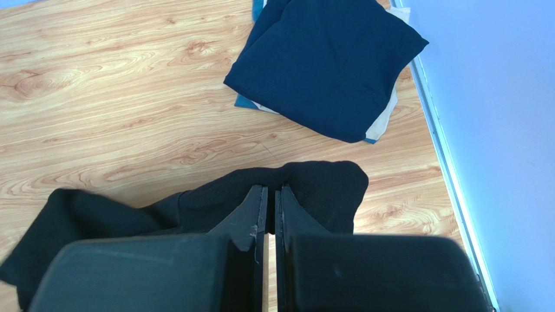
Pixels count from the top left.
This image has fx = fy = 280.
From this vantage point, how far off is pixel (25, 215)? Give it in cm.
44.9 centimeters
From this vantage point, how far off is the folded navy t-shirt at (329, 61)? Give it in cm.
39.7 centimeters
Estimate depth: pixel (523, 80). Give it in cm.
34.9 centimeters
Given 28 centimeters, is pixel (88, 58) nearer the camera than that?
No
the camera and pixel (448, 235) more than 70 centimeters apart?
No
